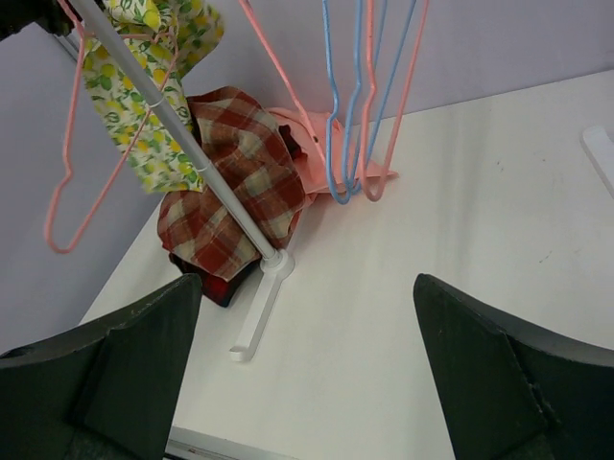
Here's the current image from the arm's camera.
1. How much distance separates the camera from point column 183, row 231 in centimeters? Number only.
64.7
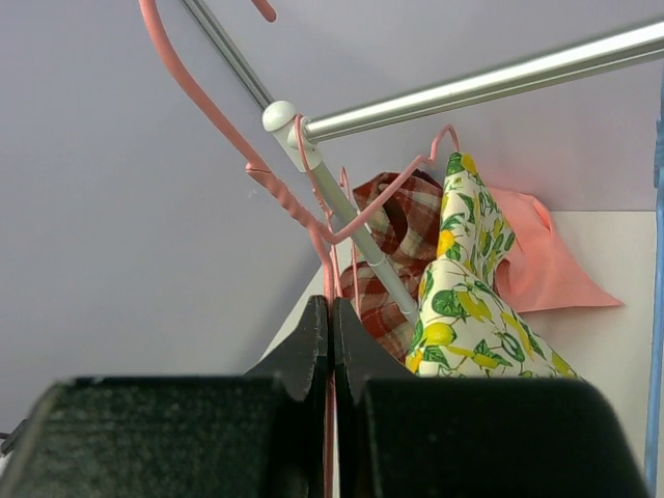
2. How much distance separates the camera from point column 301, row 131 in centimeters? Number only.
33.4
